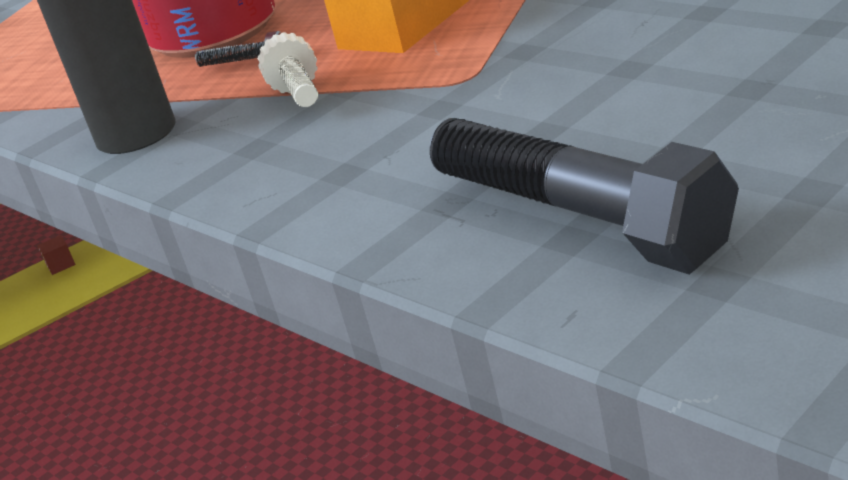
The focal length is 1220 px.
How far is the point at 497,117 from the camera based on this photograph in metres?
0.371

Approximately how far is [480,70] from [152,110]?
4.31 inches

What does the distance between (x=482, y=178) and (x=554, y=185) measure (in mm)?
26

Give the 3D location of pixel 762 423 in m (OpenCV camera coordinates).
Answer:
(0.065, 0.035, 0.235)

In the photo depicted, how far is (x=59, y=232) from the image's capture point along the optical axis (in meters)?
2.345

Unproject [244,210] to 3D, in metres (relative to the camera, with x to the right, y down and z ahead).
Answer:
(-0.052, -0.009, 0.356)

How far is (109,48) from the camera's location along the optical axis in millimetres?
390

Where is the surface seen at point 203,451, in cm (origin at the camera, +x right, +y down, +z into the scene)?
(-30.3, 29.1, 168.2)

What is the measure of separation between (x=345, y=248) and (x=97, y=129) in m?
0.125

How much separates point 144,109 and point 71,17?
0.125 feet

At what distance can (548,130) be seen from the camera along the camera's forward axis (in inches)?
14.03

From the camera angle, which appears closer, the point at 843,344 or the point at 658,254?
the point at 843,344

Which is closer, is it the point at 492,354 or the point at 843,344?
the point at 843,344

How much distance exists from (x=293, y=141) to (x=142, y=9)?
11.4 centimetres

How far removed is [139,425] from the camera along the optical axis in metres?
1.765

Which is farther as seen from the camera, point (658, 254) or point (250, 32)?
point (250, 32)

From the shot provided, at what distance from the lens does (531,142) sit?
0.310 meters

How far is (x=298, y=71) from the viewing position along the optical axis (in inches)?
15.74

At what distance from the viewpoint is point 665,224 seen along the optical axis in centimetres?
27.1

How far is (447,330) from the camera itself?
11.37 inches

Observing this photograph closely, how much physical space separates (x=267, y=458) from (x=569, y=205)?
4.578 feet

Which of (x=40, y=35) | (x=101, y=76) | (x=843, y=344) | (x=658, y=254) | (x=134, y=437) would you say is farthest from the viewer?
(x=134, y=437)

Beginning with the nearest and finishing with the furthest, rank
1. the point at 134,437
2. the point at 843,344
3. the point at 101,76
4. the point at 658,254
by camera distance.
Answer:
the point at 843,344, the point at 658,254, the point at 101,76, the point at 134,437
